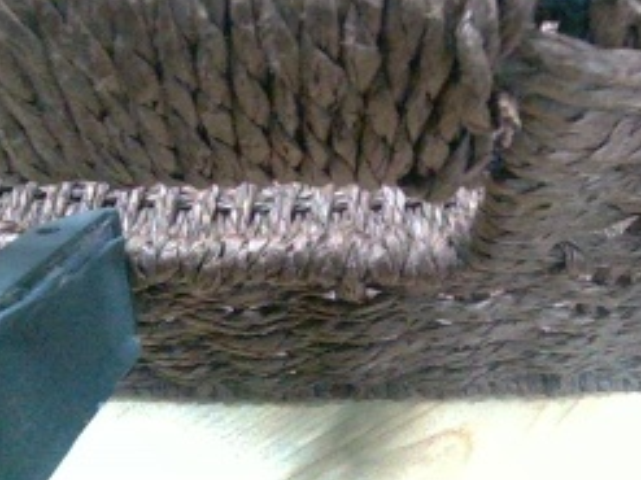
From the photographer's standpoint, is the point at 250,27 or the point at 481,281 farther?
the point at 481,281

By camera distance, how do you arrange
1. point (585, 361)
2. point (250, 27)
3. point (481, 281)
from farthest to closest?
point (585, 361) > point (481, 281) > point (250, 27)

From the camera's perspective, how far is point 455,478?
0.14 metres

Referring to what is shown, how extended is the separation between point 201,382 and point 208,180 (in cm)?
9.0

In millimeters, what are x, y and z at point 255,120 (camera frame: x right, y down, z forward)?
(-8, -14, 69)

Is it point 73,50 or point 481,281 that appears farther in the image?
point 481,281

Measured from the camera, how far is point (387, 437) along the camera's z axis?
146mm

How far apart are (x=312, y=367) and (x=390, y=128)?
0.289 feet

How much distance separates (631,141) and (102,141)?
68mm

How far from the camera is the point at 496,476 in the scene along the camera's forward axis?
138 millimetres

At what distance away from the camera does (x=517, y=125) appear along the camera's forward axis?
6.2 centimetres

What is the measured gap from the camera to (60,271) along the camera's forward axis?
7.5cm

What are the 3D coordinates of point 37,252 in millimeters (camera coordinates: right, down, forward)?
(-36, 2, 76)

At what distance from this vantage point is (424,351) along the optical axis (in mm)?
130

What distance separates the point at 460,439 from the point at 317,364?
0.04 m

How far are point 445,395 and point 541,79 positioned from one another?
105 mm

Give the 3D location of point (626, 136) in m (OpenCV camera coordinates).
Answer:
(0.041, -0.014, 0.072)

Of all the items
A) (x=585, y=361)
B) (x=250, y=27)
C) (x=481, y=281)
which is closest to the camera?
(x=250, y=27)

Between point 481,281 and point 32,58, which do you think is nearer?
point 32,58

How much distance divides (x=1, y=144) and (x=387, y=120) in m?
0.05

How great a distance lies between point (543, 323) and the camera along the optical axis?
0.388 ft

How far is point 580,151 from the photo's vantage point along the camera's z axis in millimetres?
74

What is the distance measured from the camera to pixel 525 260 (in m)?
0.10
